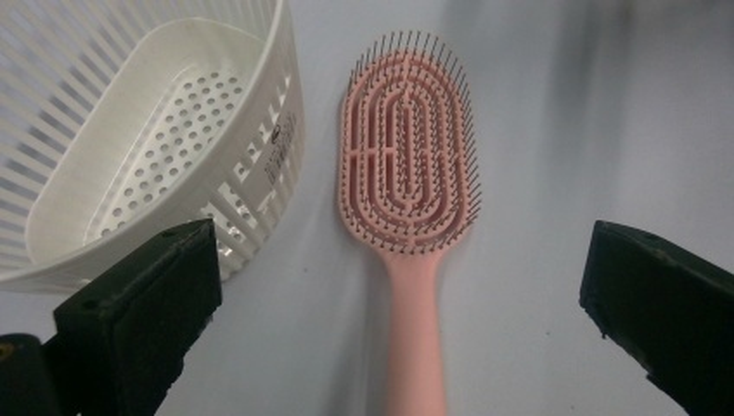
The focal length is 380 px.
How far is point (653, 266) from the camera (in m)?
0.070
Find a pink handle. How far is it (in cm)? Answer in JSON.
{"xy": [416, 396], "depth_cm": 15.6}
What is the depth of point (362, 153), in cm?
20.6
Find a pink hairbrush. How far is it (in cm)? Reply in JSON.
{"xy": [409, 184], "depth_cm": 19.8}
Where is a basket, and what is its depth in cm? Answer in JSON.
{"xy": [151, 101], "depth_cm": 21.2}
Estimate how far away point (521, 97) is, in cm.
23.4
